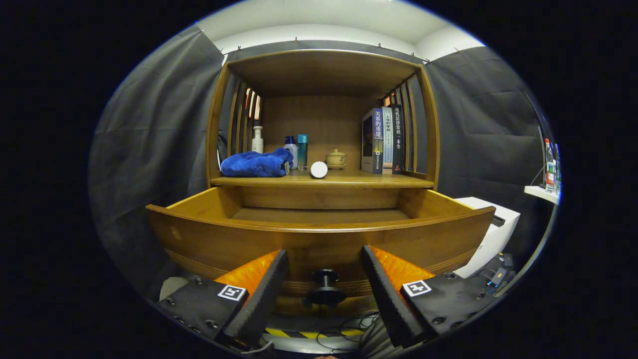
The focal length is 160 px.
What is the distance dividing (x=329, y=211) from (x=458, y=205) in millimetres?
349

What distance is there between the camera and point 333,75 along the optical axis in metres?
0.425

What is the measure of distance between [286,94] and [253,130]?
0.809ft

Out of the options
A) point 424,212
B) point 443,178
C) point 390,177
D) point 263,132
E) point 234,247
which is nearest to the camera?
point 234,247

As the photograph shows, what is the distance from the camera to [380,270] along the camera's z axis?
99mm

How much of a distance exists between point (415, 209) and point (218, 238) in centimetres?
43.6

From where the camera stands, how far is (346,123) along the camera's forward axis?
0.663 meters

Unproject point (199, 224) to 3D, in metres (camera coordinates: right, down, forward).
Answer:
(-0.141, 0.050, 0.142)

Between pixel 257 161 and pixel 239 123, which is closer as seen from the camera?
pixel 257 161

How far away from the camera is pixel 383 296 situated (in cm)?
7.3

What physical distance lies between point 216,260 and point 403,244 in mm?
225

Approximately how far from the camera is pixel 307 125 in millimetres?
662

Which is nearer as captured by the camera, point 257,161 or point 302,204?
point 257,161

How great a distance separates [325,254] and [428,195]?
12.23 inches

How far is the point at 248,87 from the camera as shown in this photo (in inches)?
17.79

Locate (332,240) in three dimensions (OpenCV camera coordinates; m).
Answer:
(0.009, 0.059, 0.147)

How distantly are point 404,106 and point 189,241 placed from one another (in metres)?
0.659

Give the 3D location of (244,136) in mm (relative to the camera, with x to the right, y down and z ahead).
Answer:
(-272, -199, 501)

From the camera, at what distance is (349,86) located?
0.509m

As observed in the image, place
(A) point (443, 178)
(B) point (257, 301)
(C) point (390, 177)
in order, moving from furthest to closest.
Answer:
(A) point (443, 178) → (C) point (390, 177) → (B) point (257, 301)

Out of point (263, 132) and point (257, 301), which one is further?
point (263, 132)

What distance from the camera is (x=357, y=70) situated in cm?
37.2

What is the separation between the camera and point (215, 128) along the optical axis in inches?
12.15
